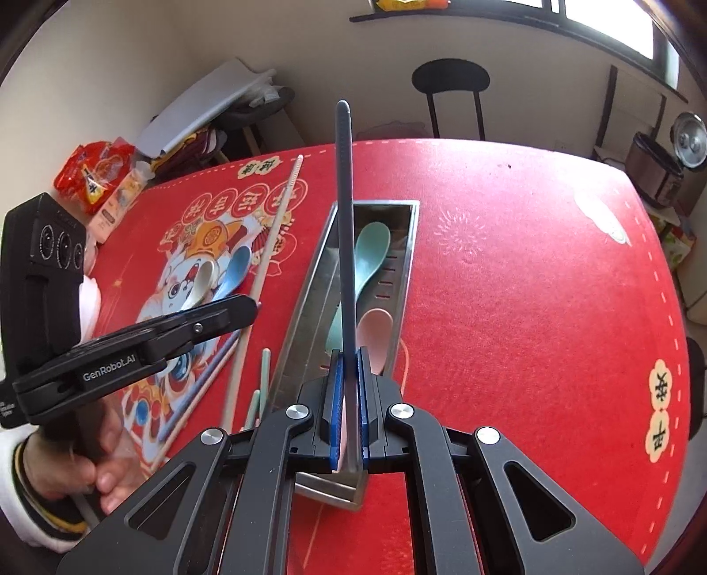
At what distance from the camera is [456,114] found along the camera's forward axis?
34.49 inches

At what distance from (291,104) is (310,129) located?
0.521 ft

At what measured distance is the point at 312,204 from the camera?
1.206 ft

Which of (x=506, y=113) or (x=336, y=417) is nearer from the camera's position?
(x=336, y=417)

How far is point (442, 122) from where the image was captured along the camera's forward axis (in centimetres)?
92.8

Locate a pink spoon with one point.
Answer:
(374,330)

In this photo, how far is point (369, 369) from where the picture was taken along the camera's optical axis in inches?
3.99

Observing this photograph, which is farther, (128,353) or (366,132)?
(366,132)

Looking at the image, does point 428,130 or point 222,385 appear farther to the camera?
point 428,130

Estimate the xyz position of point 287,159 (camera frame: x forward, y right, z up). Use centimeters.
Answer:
(45.5, -11.3, 25.0)

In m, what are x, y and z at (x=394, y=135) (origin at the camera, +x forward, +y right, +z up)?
(1.011, 0.196, 0.672)

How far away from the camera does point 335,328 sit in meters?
0.248

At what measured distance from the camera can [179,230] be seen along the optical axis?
445 millimetres

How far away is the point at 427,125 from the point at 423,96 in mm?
142

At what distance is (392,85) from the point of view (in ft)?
2.745

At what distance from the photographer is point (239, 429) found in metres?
0.238

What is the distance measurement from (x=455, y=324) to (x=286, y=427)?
0.669 feet

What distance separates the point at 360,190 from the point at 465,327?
231 millimetres

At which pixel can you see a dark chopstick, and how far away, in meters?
(344, 199), 0.094 meters
